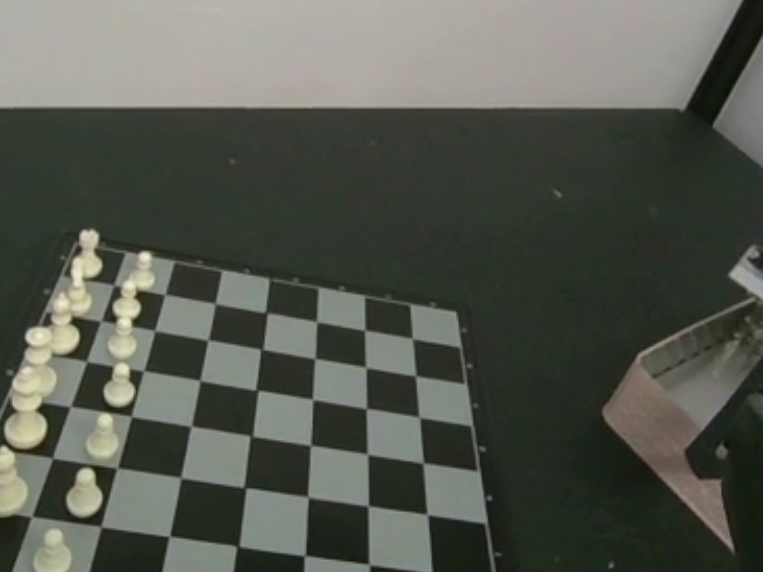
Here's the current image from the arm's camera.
Measured against the claw, the pawn seen at [84, 499] lies left.
The along-axis distance from the fingertips to the pawn seen at [84, 499] works out to 19.7 centimetres.
Looking through the camera, the board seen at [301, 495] is about 41.3 centimetres away.
To be in line with the board, the fingertips should slide 2.9 centimetres left.
